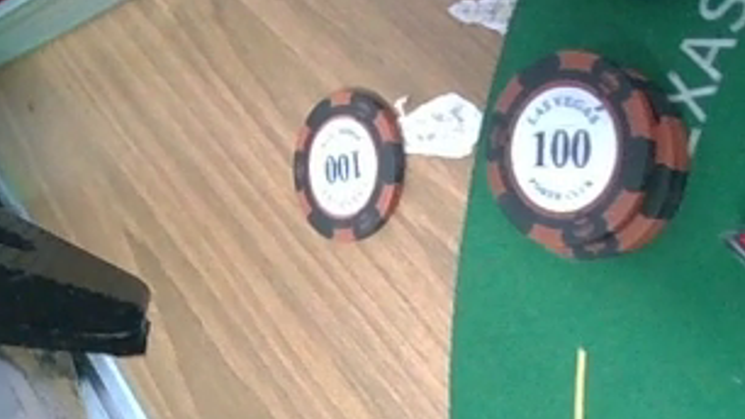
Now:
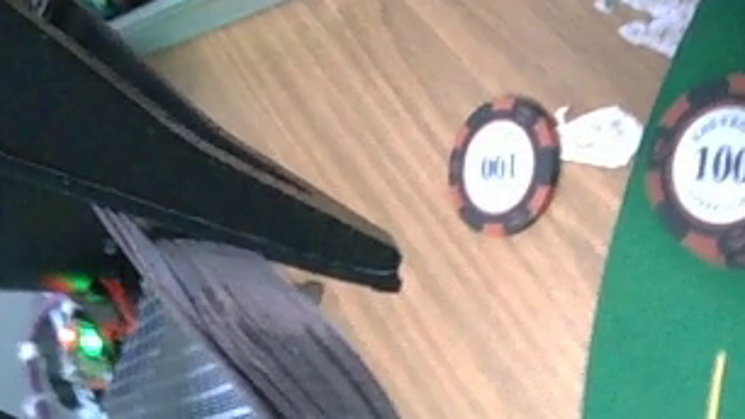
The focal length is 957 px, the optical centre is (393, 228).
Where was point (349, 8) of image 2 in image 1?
[181, 7]
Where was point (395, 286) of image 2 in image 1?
[141, 352]
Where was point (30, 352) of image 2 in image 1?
out of view
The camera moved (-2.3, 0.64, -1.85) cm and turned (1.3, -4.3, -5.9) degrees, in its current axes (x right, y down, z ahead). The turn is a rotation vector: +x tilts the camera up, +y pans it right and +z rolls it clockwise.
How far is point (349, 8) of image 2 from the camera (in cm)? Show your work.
Match in image 1: (181, 7)
Lens distortion: small
Corrected for the turn = (181, 7) rotated by (-1.3, 4.3, 5.9) degrees = (278, 16)
Parallax in x = 278 − 349 = -71 px
Pixels from centre = 278 − 393 = -115 px
Depth = (focal length × move right − pixels from centre × move ahead) ÷ parallax = (957 × (-2.3) − (-115) × (-1.85)) ÷ (-71) = (-2201.1 − 212.75) ÷ (-71) = -2413.85 ÷ (-71) = 34.0 cm
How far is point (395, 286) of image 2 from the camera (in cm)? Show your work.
Match in image 1: (141, 352)
Lens distortion: small
Corrected for the turn = (141, 352) rotated by (-1.3, 4.3, 5.9) degrees = (203, 349)
Parallax in x = 203 − 395 = -192 px
Pixels from centre = 203 − 393 = -190 px
Depth = (focal length × move right − pixels from centre × move ahead) ÷ parallax = (957 × (-2.3) − (-190) × (-1.85)) ÷ (-192) = (-2201.1 − 351.5) ÷ (-192) = -2552.6 ÷ (-192) = 13.3 cm
